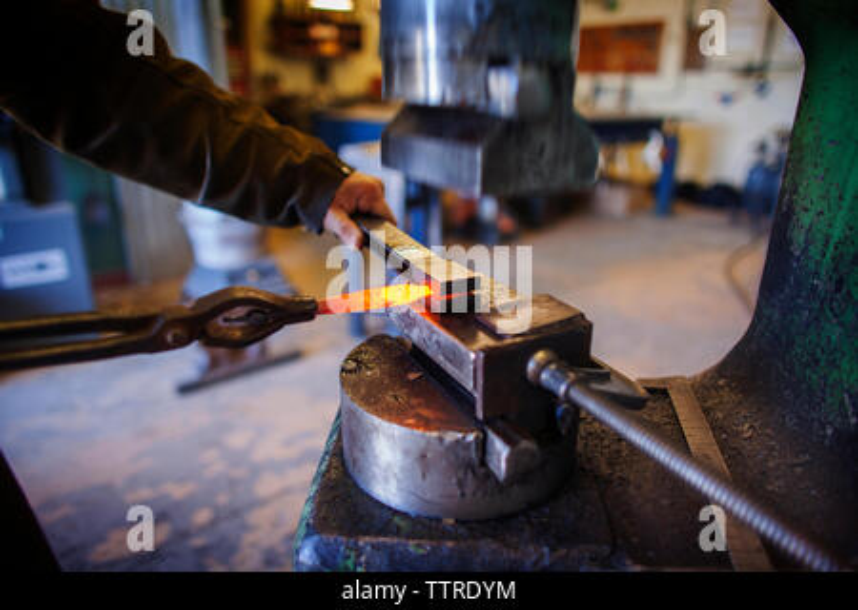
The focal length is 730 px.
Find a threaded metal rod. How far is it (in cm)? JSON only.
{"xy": [677, 462], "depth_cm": 49.7}
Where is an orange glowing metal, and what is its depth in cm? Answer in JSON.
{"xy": [374, 298], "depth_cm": 67.9}
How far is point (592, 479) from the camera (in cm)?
62.9
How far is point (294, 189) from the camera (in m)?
0.83
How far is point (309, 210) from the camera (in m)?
0.84
